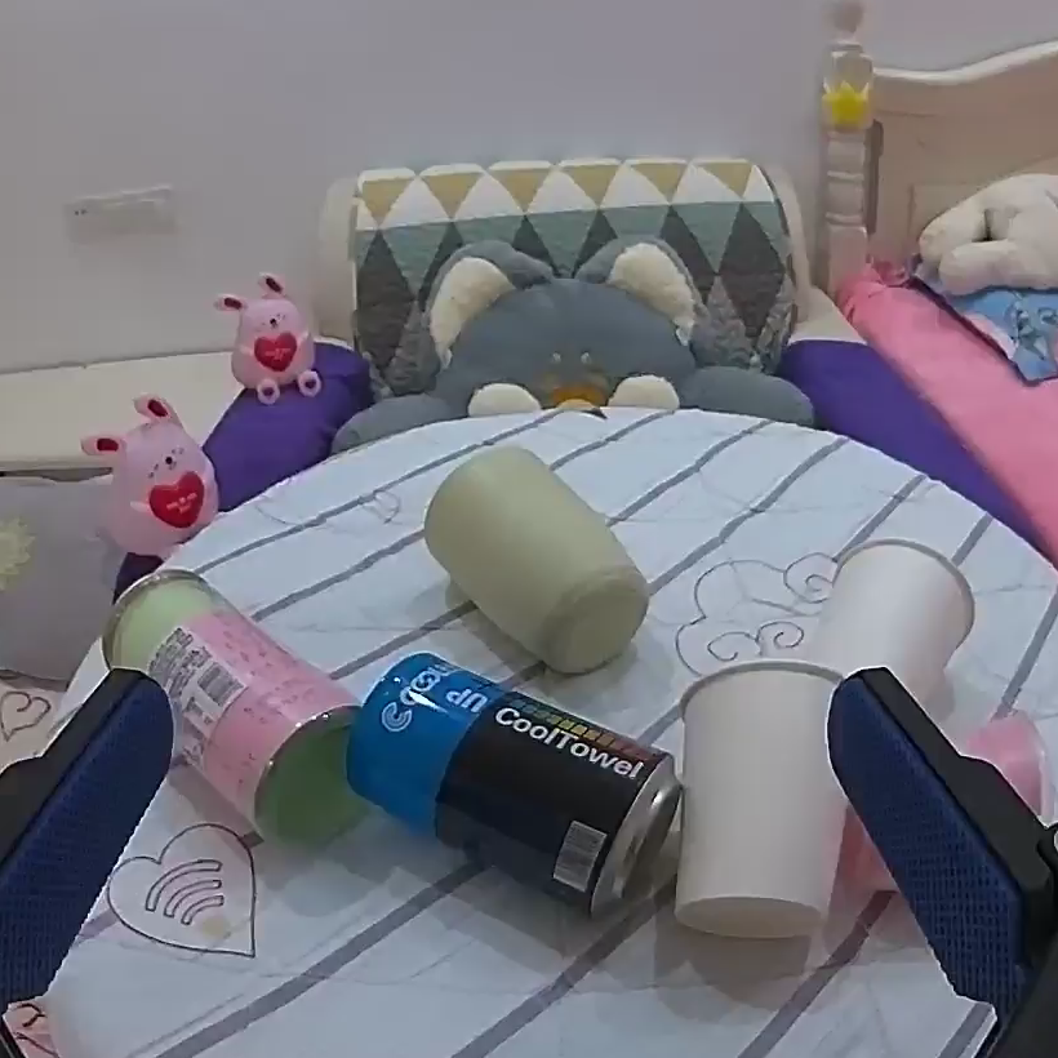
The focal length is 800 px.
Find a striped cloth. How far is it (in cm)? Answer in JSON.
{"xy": [488, 1056], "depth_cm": 20.1}
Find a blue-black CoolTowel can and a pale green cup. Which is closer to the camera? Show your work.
Blue-black CoolTowel can: pixel (512, 783), depth ≈ 24.6 cm
Pale green cup: pixel (533, 560), depth ≈ 35.8 cm
Comparison: 24.6 < 35.8
Closer to the camera: blue-black CoolTowel can
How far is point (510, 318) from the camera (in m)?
1.043
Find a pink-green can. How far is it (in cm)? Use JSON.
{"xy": [243, 706], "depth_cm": 27.4}
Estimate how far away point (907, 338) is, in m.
1.055
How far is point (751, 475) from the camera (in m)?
0.505
